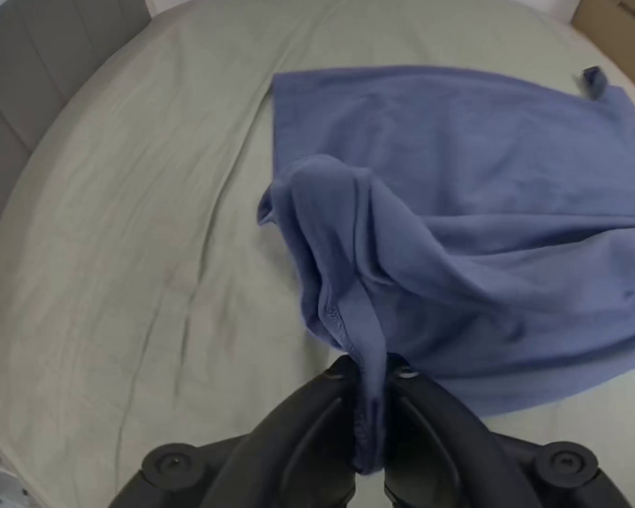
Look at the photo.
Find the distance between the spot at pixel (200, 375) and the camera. 14 cm
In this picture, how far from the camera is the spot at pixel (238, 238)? 17 cm
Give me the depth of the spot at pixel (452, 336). 13 cm
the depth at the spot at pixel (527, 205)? 15 cm
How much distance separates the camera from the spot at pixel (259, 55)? 27 cm
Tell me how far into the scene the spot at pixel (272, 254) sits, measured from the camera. 16 cm
